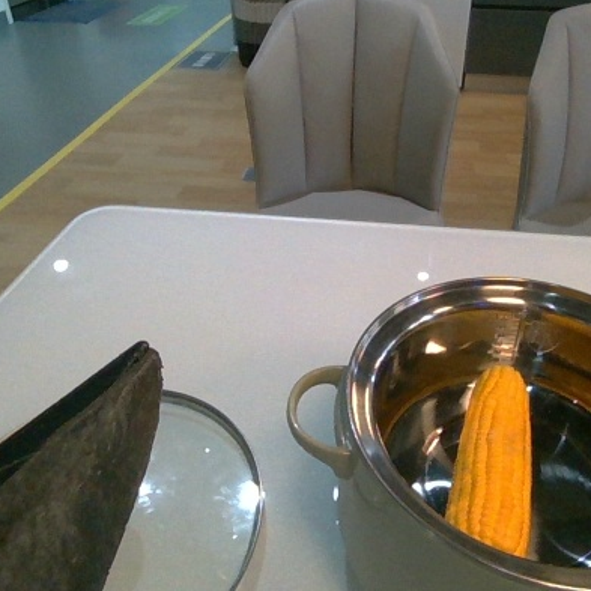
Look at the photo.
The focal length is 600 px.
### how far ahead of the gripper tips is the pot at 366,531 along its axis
Estimated 13.8 cm.

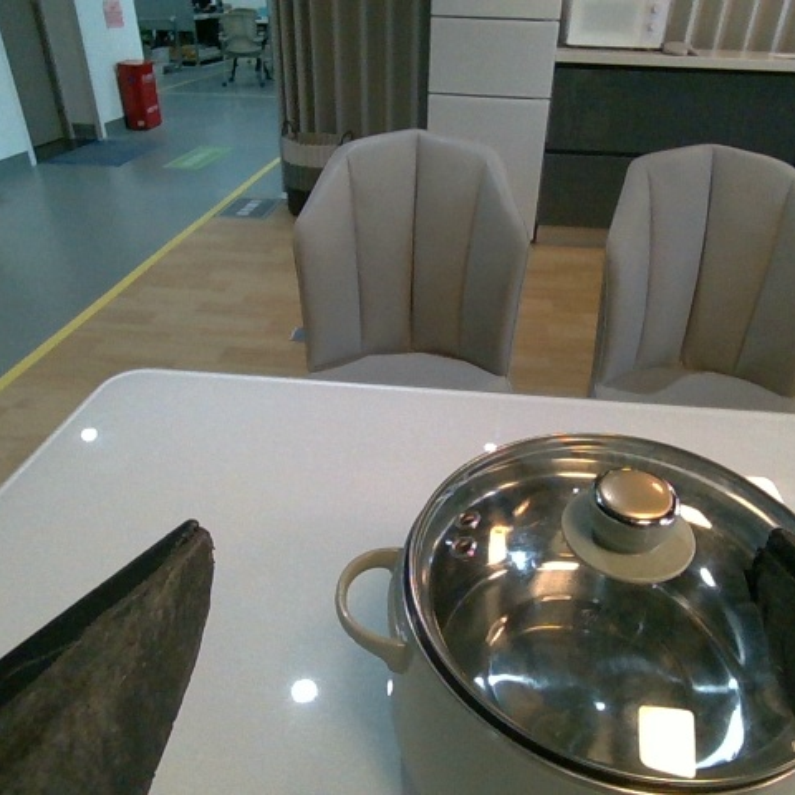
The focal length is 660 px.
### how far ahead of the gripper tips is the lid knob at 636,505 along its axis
Estimated 18.0 cm.

